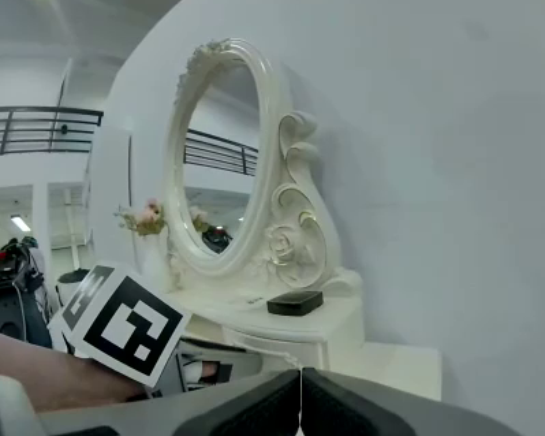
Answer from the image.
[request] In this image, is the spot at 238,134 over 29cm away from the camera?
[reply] yes
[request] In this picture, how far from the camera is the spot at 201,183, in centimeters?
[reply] around 70.7cm
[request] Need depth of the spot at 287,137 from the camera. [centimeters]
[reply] around 37.1cm
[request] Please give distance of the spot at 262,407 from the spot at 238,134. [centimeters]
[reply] around 61.2cm
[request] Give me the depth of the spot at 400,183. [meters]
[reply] around 0.299m
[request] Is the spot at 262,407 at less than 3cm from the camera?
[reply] no
